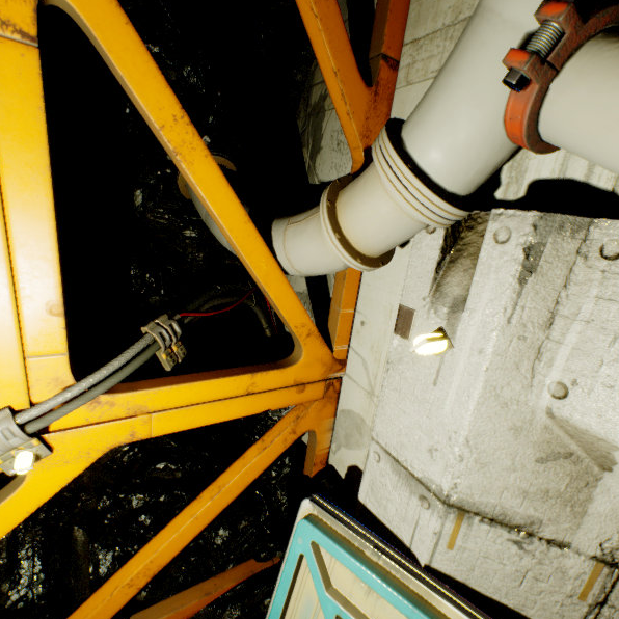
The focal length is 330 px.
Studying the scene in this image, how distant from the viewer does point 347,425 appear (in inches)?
128

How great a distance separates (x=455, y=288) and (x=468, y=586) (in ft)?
5.73

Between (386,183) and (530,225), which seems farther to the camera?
(386,183)

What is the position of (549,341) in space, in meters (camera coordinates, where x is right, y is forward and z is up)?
(1.09, 1.49, -0.14)

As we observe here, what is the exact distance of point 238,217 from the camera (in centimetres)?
225

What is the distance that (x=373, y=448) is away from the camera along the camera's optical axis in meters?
2.31

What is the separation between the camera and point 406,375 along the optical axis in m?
2.03

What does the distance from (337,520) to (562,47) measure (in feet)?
8.32

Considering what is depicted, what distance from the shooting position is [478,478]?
174 cm

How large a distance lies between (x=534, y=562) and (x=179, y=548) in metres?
2.67

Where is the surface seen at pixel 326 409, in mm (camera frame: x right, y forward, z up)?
(171, 3267, -994)

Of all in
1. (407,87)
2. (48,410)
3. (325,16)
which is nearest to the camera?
(48,410)

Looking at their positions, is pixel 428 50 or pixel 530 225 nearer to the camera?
pixel 530 225

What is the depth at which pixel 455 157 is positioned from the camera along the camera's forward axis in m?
1.49

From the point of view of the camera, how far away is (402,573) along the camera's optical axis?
1.86 meters

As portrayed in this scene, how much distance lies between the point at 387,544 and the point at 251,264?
2030mm

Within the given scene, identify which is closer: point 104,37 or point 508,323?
point 508,323

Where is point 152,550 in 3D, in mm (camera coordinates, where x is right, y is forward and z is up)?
(-1320, 2751, -2027)

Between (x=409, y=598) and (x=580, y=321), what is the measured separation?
5.46 ft

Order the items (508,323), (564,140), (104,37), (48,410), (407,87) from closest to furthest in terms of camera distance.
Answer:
1. (564,140)
2. (508,323)
3. (104,37)
4. (48,410)
5. (407,87)

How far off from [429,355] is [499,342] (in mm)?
400

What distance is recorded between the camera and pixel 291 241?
2.33 metres

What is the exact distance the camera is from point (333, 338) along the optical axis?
3.07 m
